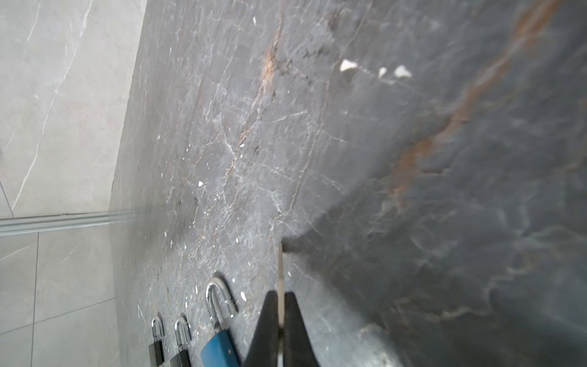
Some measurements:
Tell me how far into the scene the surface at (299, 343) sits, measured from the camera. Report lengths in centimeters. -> 6.5 centimeters
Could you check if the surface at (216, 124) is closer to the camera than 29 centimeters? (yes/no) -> yes
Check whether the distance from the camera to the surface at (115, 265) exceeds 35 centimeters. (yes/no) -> yes
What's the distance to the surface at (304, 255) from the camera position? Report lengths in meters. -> 0.112 meters
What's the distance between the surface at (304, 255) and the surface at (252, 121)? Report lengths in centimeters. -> 8.9 centimeters
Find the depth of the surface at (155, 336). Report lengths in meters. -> 0.311 meters
